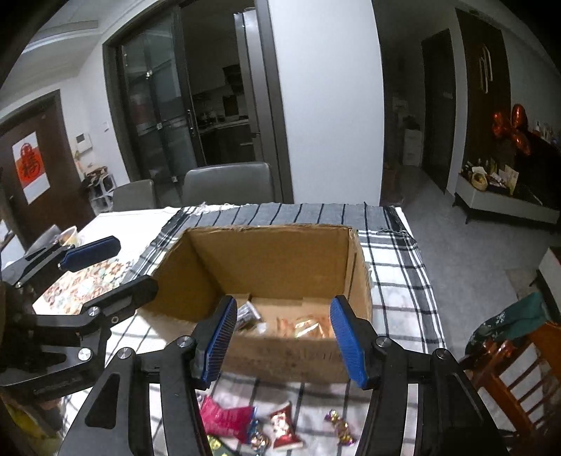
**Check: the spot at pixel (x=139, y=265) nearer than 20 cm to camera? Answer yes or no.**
no

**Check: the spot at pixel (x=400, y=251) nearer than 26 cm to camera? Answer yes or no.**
no

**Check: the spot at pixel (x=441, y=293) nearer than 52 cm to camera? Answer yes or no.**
no

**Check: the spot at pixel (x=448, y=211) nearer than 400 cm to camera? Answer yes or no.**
yes

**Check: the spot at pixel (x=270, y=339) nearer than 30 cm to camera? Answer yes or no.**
yes

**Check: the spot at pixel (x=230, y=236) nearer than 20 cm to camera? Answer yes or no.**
no

